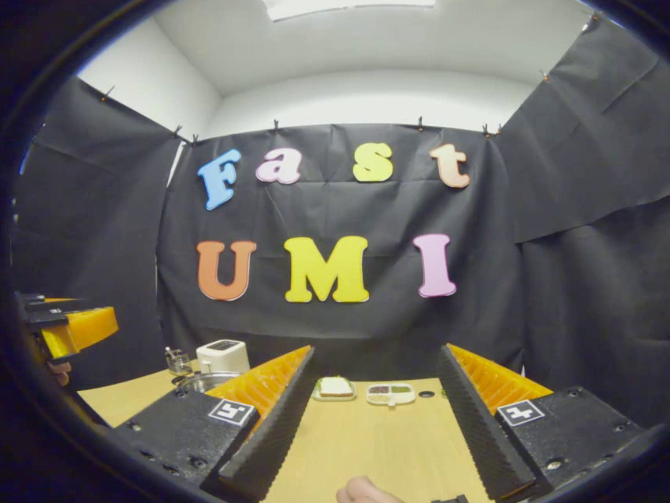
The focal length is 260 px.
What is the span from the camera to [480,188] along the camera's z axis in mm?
1052

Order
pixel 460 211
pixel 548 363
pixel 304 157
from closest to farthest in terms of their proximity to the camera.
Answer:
pixel 548 363
pixel 460 211
pixel 304 157

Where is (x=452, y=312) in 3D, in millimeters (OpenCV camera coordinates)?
(496, 302, 958)

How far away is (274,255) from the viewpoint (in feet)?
3.666

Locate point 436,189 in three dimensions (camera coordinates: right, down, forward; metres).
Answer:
(0.474, -0.340, 1.090)

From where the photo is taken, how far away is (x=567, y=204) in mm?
583

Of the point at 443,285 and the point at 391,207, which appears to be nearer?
the point at 443,285

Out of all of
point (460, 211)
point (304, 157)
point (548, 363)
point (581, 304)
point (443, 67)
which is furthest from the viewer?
point (443, 67)

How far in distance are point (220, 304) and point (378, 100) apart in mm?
2356

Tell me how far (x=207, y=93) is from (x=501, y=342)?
379.0 cm

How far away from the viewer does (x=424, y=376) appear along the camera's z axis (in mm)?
911

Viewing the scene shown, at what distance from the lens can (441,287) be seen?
3.226 feet

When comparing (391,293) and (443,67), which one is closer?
(391,293)

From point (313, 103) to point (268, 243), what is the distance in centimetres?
190.0

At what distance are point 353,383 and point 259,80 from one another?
3.521 meters

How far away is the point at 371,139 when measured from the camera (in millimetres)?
1238

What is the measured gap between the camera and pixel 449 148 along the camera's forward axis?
1.149m

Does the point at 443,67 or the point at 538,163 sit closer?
the point at 538,163

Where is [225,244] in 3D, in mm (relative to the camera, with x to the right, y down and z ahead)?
(-530, -36, 1121)

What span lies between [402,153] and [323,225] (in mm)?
602

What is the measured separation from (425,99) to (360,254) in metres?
2.088

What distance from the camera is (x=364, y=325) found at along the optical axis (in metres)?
0.996

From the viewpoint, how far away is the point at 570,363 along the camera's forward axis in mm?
478
